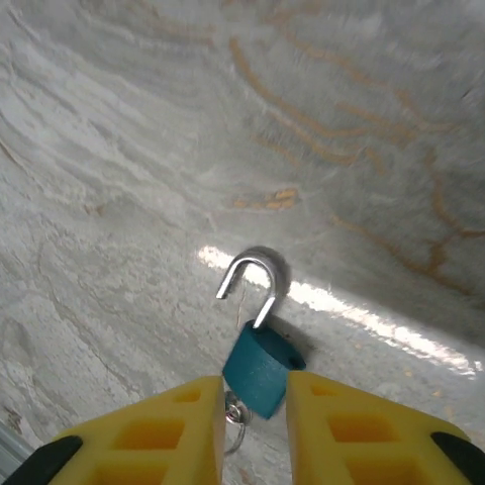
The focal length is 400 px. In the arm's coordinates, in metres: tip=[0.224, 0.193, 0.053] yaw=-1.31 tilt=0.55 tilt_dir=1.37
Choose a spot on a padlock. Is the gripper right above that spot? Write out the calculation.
Padlock: at (262, 359)
Spot straight below the gripper: (315, 328)
Offset right in the picture: about -0.014 m
Offset up in the picture: about -0.009 m
Picture right, in the arm's axes = (cos(yaw), sin(yaw)) = (cos(-1.31), sin(-1.31)) = (0.258, -0.966)
Picture up, in the arm's axes = (-sin(yaw), cos(yaw)) = (0.966, 0.258)
Move = offset right * picture right + offset up * picture up = -0.014 * (0.258, -0.966) + (-0.009) * (0.966, 0.258) = (-0.012, 0.011) m
Goal = tip + move = (0.224, 0.193) + (-0.012, 0.011) = (0.212, 0.204) m
Distance to move = sqrt((-0.012)^2 + 0.011^2) = 0.016 m
Lined up (within 0.02 m)? 0.016 < 0.02, so yes
